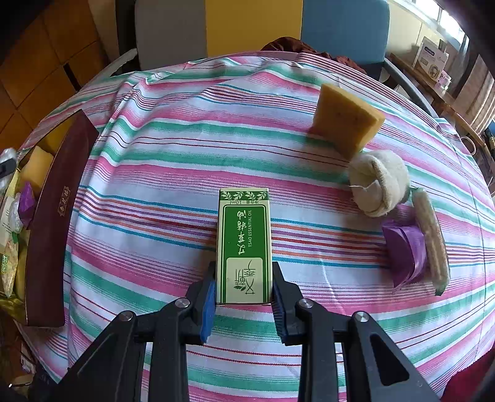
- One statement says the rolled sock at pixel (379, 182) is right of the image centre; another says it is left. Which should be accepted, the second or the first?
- The first.
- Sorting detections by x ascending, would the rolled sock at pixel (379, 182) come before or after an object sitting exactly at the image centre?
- After.
